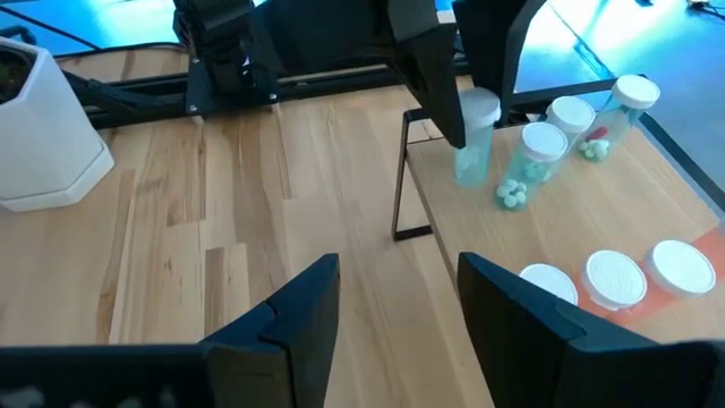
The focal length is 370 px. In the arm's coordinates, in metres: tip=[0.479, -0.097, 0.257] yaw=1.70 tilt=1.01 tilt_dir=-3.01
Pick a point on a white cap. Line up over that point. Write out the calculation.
White cap: pixel (636, 91)
Where the gripper would land: (381, 406)
Offset right in the image ≈ 0.167 m
Offset up in the image ≈ 0.157 m
Image right, in the arm's axes = (cos(yaw), sin(yaw)) = (cos(1.70), sin(1.70)) = (-0.129, 0.992)
Image up, in the arm's axes = (-sin(yaw), cos(yaw)) = (-0.992, -0.129)
Move = offset right · image right + offset up · image up = 0.167 · (-0.129, 0.992) + 0.157 · (-0.992, -0.129) = (-0.177, 0.145) m
New position = tip + move = (0.479, -0.097) + (-0.177, 0.145) = (0.302, 0.048) m
Length of the move = √((-0.177)² + 0.145²) = 0.229 m
Lined up before the move (within 0.02 m)? 0.229 ≥ 0.02, so no
